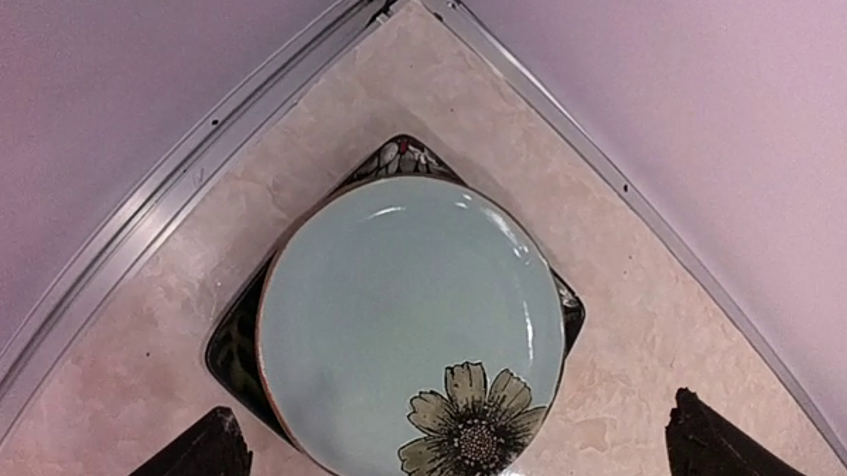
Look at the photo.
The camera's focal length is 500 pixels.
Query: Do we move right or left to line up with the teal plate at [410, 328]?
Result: left
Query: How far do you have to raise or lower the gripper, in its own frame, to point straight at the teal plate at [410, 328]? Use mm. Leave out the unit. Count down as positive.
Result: 117
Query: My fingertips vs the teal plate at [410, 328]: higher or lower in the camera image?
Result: lower
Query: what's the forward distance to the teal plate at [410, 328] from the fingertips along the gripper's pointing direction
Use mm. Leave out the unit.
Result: 164
